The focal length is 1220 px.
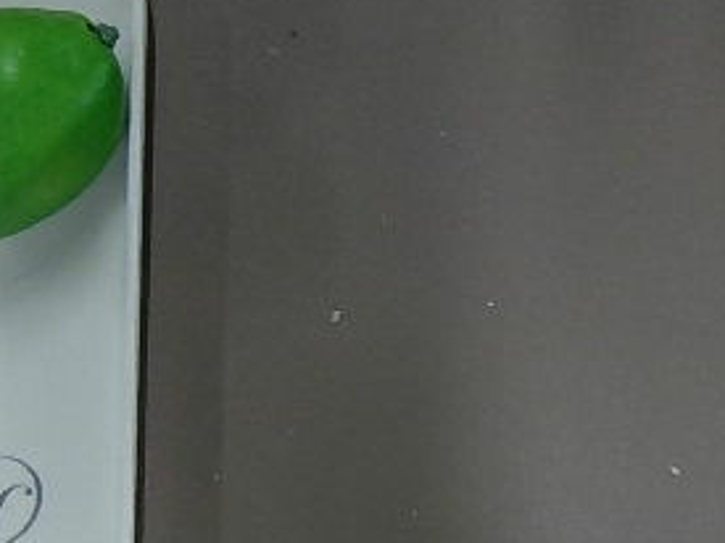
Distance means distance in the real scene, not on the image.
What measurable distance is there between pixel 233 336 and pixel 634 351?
0.113 meters

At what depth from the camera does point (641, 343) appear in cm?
33.4

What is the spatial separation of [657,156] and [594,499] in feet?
0.319

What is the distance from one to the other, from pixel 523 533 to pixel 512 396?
3.9 cm

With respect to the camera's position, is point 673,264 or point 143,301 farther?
point 143,301

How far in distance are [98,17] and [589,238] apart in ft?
0.490

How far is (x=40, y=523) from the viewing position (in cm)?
36.1

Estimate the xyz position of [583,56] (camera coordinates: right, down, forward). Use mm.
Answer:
(61, -59, 330)

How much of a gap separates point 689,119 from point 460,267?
76 mm

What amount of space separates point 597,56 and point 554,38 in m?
0.013

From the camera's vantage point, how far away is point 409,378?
344 millimetres

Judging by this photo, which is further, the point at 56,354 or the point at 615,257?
the point at 56,354

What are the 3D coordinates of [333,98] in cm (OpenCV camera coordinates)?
(-0.8, -4.8, 34.1)

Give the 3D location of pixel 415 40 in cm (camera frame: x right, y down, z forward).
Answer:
(1.5, -6.4, 33.6)

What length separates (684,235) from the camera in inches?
13.00

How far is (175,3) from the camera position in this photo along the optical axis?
0.345m

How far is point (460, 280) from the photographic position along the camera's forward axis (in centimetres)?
34.0

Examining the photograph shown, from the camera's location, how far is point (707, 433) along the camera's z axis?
0.334 m

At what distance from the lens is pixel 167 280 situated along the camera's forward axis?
0.352 metres

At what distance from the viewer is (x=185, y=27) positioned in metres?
0.345
